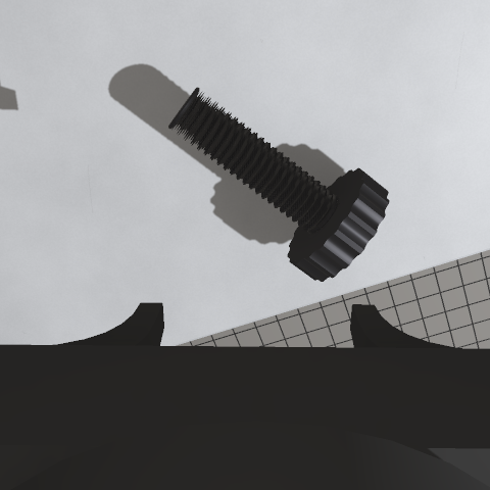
Gripper needs to go left or right to reach the bolt?
Answer: right
Along the approach direction, how far is the bolt past the fingertips? A rough figure will do.
Answer: 10 centimeters
By how much, and which way, is pixel <361, 236> off to the side of the gripper? A rough figure will do.
Answer: 4 centimeters right
How far ahead of your fingertips is pixel <361, 236>, counting only the way the gripper faces? A rough figure will do.
Answer: 8 centimeters
